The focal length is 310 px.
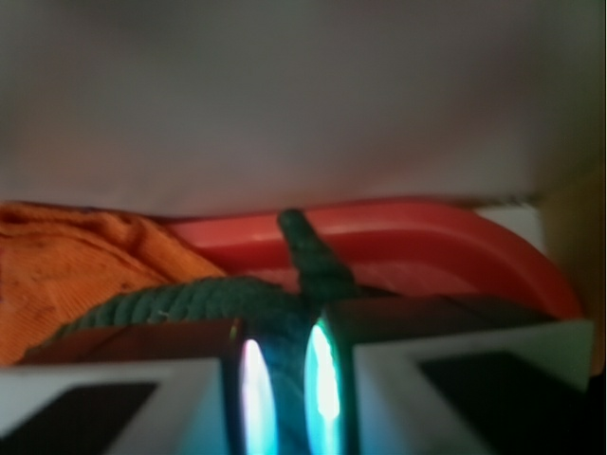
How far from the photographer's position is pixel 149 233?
8.9cm

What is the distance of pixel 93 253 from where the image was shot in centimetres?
8.9

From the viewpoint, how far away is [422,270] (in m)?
0.09
